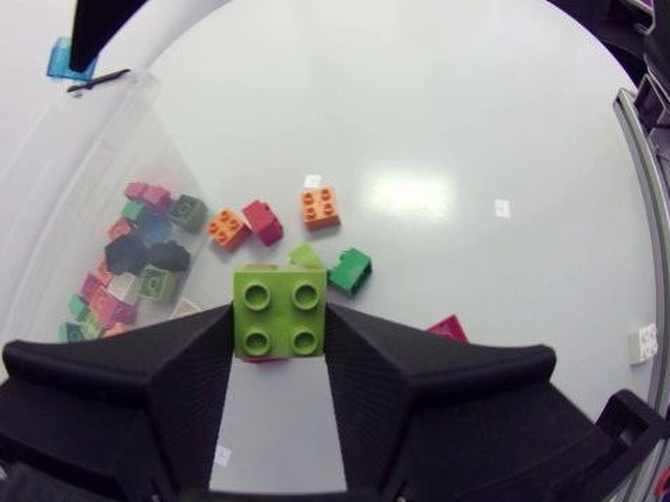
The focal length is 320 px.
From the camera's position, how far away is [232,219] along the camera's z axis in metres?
0.290

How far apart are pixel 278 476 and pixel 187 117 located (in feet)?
1.530

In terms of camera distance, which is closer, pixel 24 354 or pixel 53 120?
pixel 24 354

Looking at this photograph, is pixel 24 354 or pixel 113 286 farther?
pixel 113 286

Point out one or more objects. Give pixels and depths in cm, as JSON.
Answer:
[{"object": "container", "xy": [41, 239], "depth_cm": 12.3}, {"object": "lime green duplo brick", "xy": [279, 310], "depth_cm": 9.8}]

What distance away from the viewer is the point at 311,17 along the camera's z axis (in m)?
0.466

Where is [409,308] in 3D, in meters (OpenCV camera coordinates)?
(0.063, 0.048, 0.257)

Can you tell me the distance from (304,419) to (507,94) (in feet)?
1.393

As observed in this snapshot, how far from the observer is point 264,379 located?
0.250 m

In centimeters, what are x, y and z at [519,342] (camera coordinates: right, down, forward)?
(16.0, 7.9, 23.0)

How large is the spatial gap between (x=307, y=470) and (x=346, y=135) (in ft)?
1.093

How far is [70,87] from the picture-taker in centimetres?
19.2

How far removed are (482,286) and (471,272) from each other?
0.053 ft

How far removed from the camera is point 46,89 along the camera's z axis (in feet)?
1.046

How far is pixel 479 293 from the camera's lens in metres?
0.251

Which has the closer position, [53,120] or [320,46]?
[53,120]

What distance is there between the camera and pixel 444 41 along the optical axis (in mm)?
384

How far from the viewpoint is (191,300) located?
28.8cm
